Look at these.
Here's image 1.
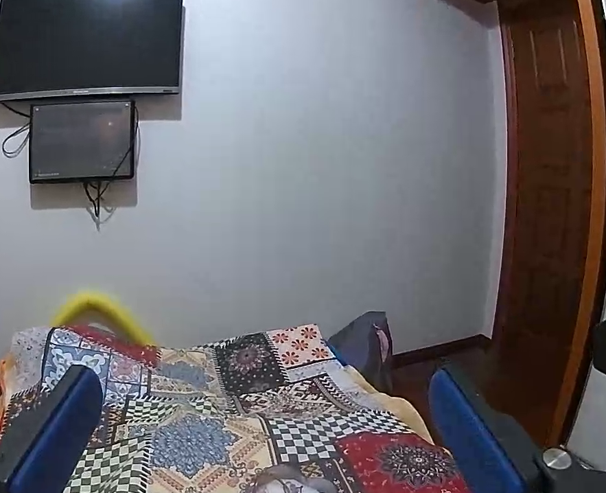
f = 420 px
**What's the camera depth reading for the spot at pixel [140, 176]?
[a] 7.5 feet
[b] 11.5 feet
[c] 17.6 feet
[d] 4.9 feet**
d

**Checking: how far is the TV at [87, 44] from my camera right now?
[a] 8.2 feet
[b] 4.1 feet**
b

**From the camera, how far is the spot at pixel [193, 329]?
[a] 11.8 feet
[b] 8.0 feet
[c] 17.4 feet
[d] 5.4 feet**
d

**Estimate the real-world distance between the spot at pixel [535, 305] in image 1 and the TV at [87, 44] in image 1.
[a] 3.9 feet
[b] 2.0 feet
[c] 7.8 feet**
c

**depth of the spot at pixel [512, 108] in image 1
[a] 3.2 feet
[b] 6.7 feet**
b

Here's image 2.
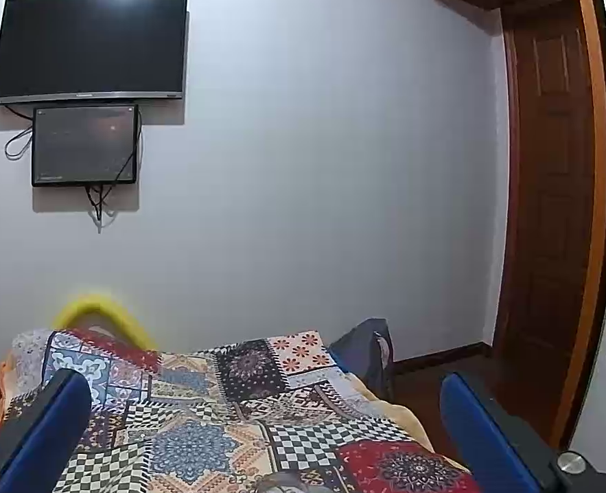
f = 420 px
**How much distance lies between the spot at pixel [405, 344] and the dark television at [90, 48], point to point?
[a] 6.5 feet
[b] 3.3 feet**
a

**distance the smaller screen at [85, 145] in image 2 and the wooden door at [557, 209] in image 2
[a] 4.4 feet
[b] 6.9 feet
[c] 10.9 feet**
b

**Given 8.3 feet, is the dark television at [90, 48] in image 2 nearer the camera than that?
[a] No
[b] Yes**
b

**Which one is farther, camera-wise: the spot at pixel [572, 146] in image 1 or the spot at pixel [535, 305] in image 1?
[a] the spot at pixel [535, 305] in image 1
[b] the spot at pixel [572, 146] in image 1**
a

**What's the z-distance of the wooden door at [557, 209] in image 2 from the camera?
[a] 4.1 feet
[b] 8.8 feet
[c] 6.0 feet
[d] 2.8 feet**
c

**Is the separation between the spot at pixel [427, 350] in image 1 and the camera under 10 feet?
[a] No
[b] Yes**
b

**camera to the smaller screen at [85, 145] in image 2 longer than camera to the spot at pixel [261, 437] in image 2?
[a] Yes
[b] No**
a

